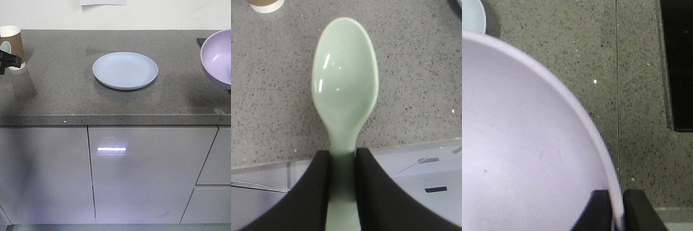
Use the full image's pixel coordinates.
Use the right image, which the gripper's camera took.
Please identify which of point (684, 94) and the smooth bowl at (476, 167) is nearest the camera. the smooth bowl at (476, 167)
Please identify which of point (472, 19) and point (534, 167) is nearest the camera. point (534, 167)
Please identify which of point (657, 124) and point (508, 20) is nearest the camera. point (657, 124)
